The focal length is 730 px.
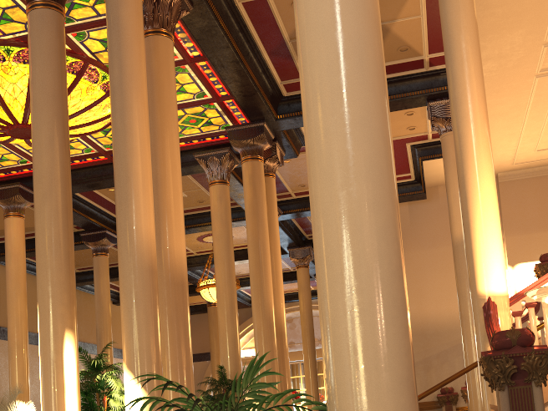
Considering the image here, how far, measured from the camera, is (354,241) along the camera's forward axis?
2709 mm

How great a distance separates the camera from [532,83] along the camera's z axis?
40.6 ft

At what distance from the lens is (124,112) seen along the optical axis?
23.3 feet

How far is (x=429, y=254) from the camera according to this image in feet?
55.0

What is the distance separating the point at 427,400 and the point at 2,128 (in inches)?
412

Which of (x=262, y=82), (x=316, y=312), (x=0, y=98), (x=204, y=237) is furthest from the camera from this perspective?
(x=316, y=312)

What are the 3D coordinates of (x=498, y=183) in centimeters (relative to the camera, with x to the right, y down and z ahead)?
(512, -50, 1671)

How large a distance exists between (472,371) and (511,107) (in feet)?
16.8

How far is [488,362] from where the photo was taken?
15.5ft

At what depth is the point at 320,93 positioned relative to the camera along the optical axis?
2.92 m

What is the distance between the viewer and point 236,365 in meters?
12.0

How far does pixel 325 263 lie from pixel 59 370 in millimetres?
4558

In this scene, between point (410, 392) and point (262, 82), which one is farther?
point (262, 82)

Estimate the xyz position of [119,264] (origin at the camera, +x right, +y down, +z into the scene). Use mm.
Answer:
(-1402, 545, 6740)

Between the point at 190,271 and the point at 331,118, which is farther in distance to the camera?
the point at 190,271

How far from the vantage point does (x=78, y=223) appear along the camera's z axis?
1628cm

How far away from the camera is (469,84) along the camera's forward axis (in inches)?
285

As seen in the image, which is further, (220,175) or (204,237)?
(204,237)

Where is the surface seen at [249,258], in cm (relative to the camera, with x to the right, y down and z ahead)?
(-37, 84, 1155)

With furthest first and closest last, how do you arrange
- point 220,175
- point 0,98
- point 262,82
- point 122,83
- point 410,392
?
1. point 220,175
2. point 262,82
3. point 0,98
4. point 122,83
5. point 410,392

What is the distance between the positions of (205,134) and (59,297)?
6.56m

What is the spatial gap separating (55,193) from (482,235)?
4.05 m

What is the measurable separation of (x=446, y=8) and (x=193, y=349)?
2346cm
